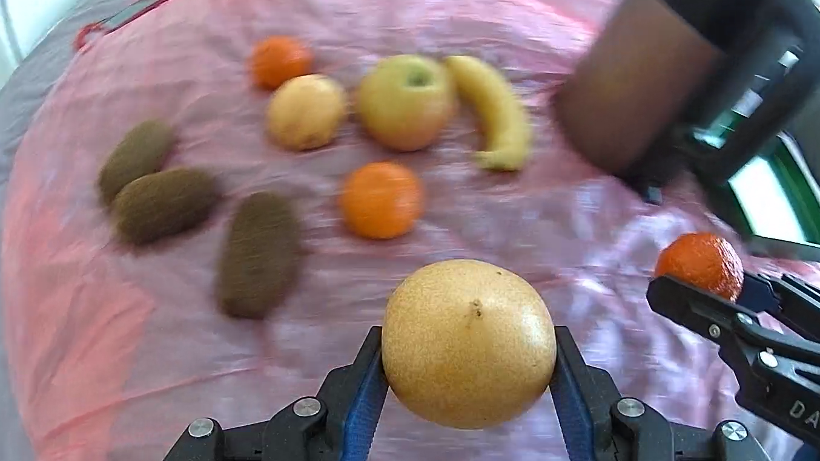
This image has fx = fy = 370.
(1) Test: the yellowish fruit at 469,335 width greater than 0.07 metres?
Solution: No.
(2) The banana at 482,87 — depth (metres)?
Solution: Looks like 0.277 metres.
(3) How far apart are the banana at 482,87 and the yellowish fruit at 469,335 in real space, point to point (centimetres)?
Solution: It's about 23.9 centimetres.
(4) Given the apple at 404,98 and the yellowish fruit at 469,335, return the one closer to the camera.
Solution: The yellowish fruit is nearer.
